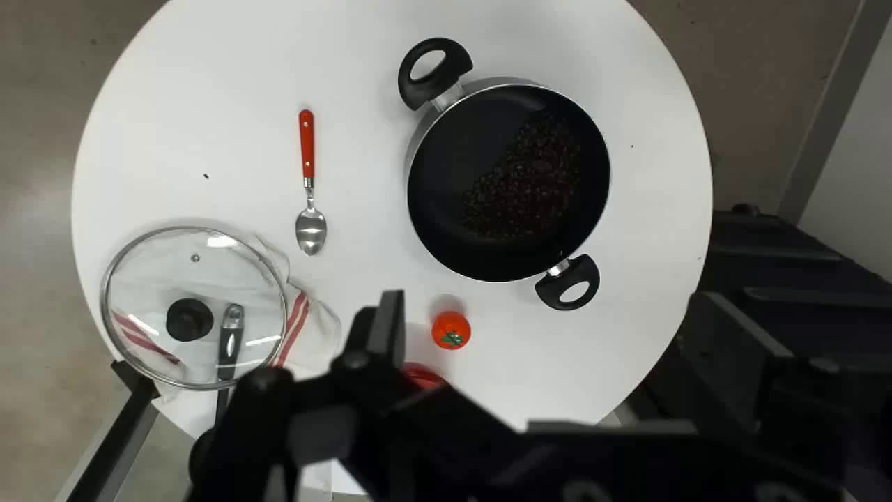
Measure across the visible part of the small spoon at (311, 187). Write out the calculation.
Real span ≈ 19.1 cm
Opposite edges: (311, 112), (311, 255)
Apparent span = 255 − 112 = 143 px
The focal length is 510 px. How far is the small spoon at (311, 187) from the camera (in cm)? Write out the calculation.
Depth = focal length × real span / apparent span = 510 × 19.1 / 143 = 68.1 cm
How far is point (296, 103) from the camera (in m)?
0.62
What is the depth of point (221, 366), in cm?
72.6
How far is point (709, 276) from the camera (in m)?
1.15
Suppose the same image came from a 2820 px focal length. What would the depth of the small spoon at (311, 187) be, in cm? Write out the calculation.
Depth = focal length × real span / apparent span = 2820 × 19.1 / 143 = 376.7 cm
